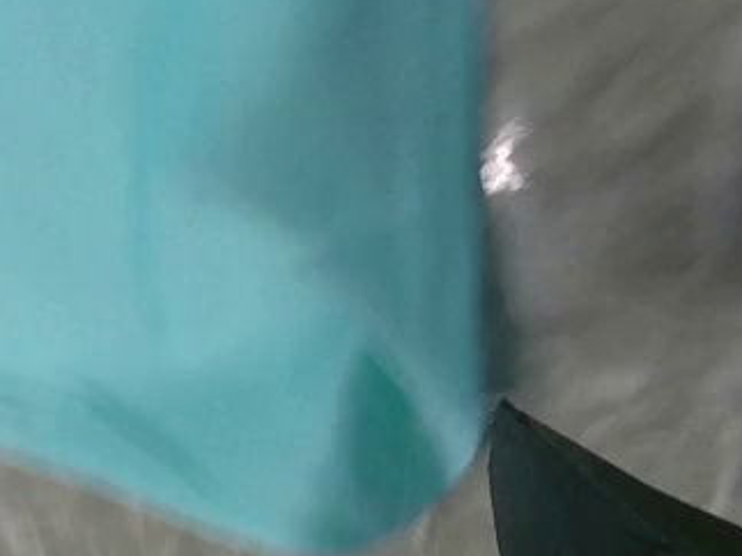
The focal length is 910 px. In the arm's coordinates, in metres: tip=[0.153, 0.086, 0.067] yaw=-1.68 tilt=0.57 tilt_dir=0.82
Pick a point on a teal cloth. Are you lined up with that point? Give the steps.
Teal cloth: pixel (26, 95)
Going straight down, the gripper lands at: (357, 278)
Error right in the image ≈ -0.083 m
Error up in the image ≈ 0.029 m
Image right, in the arm's axes = (cos(yaw), sin(yaw)) = (cos(-1.68), sin(-1.68)) = (-0.109, -0.994)
Image up, in the arm's axes = (-sin(yaw), cos(yaw)) = (0.994, -0.109)
Move = error right × image right + error up × image up = -0.083 × (-0.109, -0.994) + 0.029 × (0.994, -0.109) = (0.038, 0.079) m
Goal = tip + move = (0.153, 0.086) + (0.038, 0.079) = (0.191, 0.165) m
Distance to move = √(0.038² + 0.079²) = 0.088 m
Lined up (within 0.02 m)? 0.088 ≥ 0.02, so no
